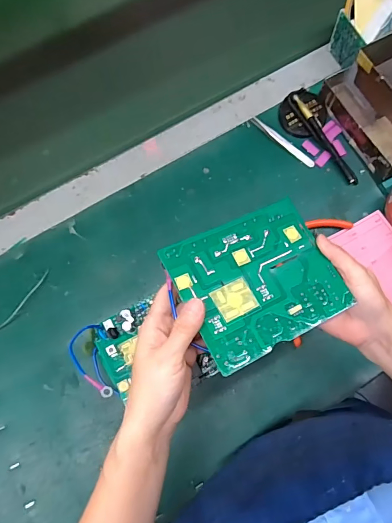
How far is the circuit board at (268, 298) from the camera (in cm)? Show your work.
Edges: (178, 302), (310, 229)
True size parallel to the image plane ≈ 12.6 cm
Size in the image = √((310 − 178)² + (302 − 229)²) = 151 px
Focal length ≈ 370 px
Distance = focal length × true size / size in the image = 370 × 12.6 / 151 = 30.9 cm
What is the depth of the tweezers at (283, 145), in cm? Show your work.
Edges: (252, 118), (313, 166)
True size parallel to the image plane ≈ 11.1 cm
Size in the image = √((313 − 252)² + (166 − 118)²) = 78 px
Distance = focal length × true size / size in the image = 370 × 11.1 / 78 = 52.7 cm
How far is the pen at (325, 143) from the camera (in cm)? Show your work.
Edges: (292, 94), (353, 184)
True size parallel to the image plane ≈ 15.5 cm
Size in the image = √((353 − 292)² + (184 − 94)²) = 109 px
Distance = focal length × true size / size in the image = 370 × 15.5 / 109 = 52.6 cm
